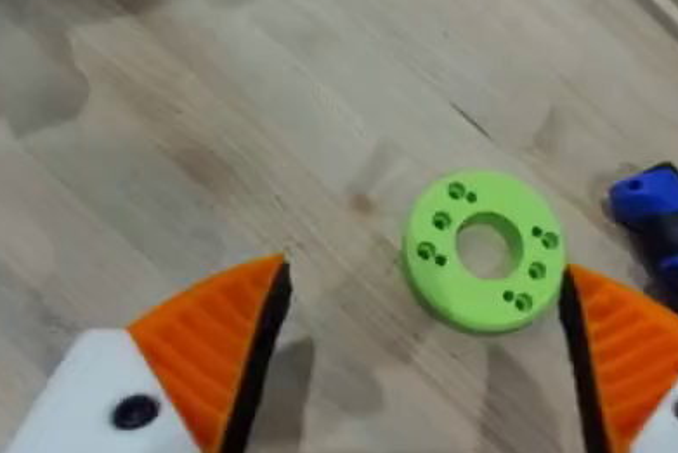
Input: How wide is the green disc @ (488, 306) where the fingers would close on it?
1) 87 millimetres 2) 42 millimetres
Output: 1
